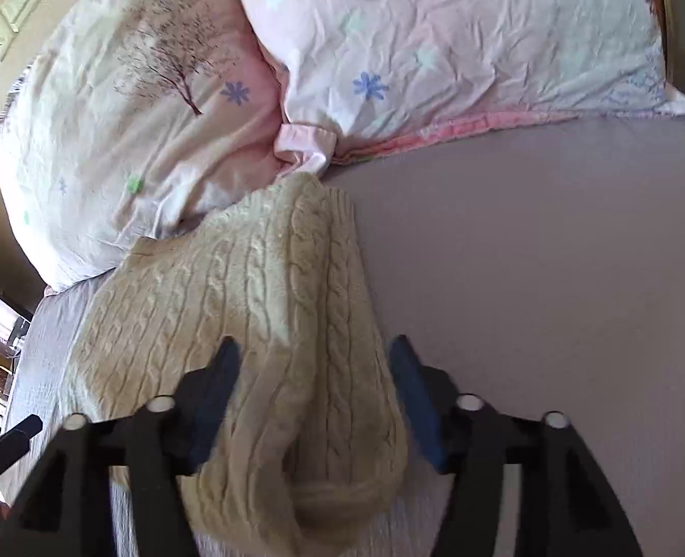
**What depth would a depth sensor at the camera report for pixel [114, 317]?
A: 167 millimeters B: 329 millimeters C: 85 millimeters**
A

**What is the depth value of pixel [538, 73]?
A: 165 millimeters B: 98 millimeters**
A

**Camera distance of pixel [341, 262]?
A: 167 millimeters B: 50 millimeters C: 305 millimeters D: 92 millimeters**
A

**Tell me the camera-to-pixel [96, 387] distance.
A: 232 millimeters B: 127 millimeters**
B

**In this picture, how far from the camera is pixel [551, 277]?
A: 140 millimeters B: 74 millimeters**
A

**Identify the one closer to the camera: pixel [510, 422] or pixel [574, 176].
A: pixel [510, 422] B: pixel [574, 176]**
A

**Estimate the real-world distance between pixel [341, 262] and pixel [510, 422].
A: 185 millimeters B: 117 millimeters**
B

